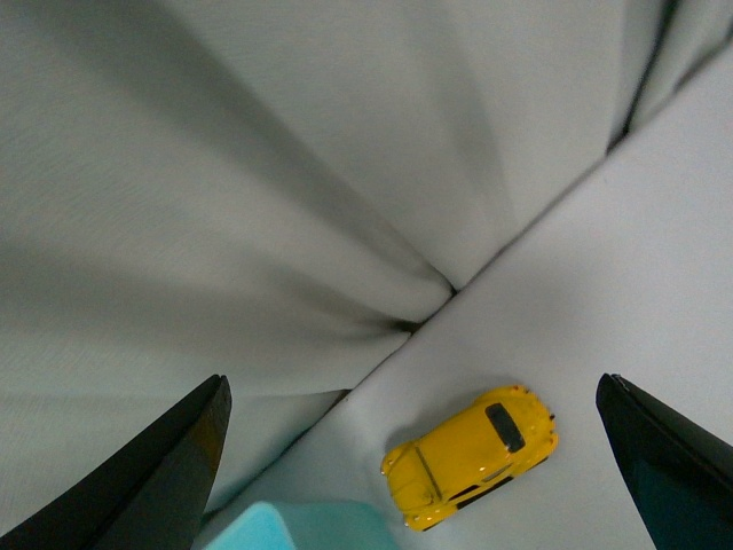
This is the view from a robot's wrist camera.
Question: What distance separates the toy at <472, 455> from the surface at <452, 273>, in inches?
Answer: It's about 4.1in.

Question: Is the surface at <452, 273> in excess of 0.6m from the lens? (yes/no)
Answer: no

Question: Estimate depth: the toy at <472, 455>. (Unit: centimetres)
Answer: It's about 23.8cm away.

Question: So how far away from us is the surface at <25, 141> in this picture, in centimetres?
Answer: 9.3cm or so.

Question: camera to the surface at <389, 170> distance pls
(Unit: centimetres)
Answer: About 15.6cm from the camera.

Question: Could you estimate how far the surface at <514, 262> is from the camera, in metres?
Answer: I'd say 0.299m.

